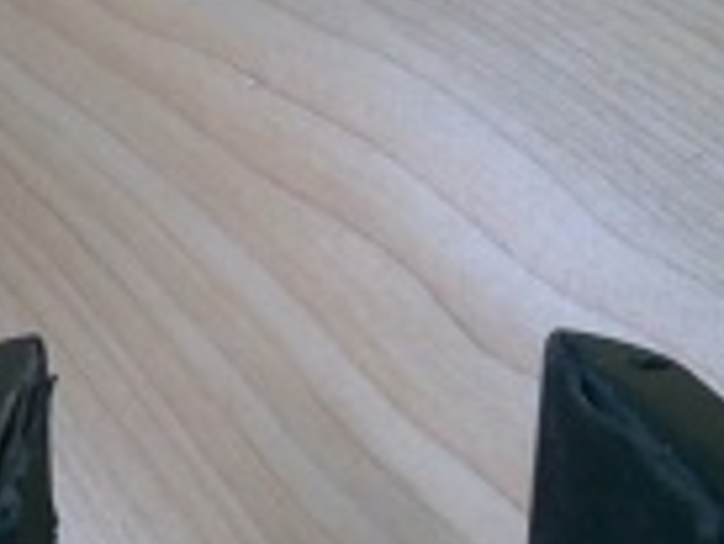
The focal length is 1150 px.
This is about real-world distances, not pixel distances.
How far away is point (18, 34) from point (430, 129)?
0.304 feet

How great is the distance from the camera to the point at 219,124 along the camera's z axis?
212mm

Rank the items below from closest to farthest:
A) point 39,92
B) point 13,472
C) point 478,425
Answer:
point 13,472 → point 478,425 → point 39,92

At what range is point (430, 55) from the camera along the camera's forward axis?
212mm

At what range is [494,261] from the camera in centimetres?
18.7

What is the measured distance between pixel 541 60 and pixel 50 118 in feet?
0.30

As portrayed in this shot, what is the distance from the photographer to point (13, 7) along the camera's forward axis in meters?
0.24

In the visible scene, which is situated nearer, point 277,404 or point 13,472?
point 13,472

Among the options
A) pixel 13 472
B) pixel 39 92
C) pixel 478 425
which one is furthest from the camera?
pixel 39 92

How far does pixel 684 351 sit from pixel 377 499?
0.05 meters

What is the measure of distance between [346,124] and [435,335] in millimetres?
47

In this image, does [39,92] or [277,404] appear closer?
[277,404]

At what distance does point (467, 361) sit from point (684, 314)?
0.03 m

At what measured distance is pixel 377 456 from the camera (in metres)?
0.17

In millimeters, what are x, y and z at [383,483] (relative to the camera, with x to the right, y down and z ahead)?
(3, 31, 169)

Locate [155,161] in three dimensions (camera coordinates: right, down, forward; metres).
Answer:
(-0.038, -0.020, 0.210)

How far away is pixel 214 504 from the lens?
0.17 m

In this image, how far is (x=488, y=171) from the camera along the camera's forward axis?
0.642ft

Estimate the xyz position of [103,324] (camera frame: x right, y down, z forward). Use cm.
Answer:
(-4.4, 0.9, 19.2)

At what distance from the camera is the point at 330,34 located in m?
0.22

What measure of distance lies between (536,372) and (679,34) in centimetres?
6.7

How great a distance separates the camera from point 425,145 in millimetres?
201
